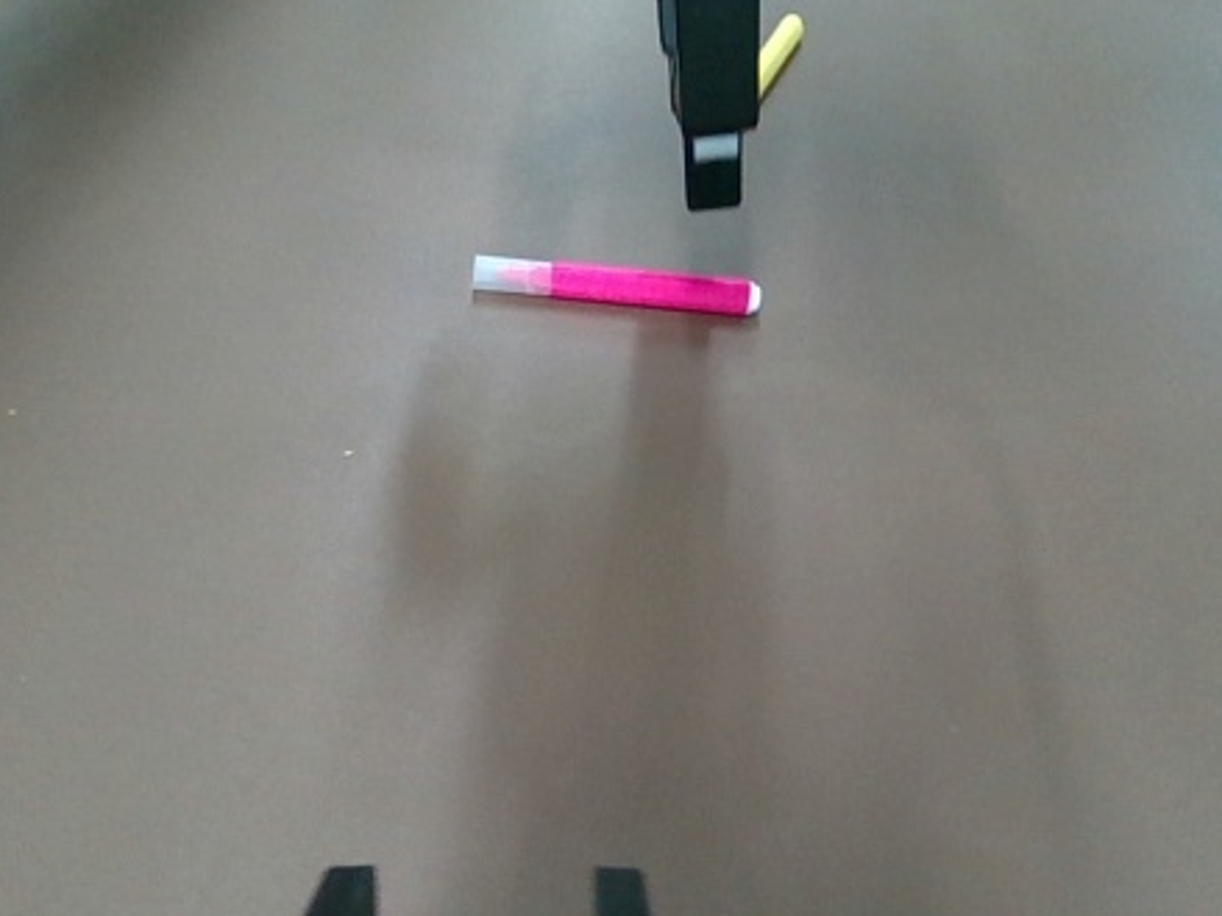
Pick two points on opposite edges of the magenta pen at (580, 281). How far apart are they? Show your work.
Real span ~ 13.0 cm
Opposite edges: (473, 271), (758, 300)
Span in pixels = sqrt((758 - 473)**2 + (300 - 271)**2) = 286 px
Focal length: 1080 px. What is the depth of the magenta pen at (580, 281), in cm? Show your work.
Distance = focal length * real span / span in pixels = 1080 * 13.0 / 286 = 49.1 cm
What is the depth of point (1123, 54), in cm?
71.0
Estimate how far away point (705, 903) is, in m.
0.317
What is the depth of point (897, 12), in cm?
71.6
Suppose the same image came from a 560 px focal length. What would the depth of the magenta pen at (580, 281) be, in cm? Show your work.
Distance = focal length * real span / span in pixels = 560 * 13.0 / 286 = 25.5 cm
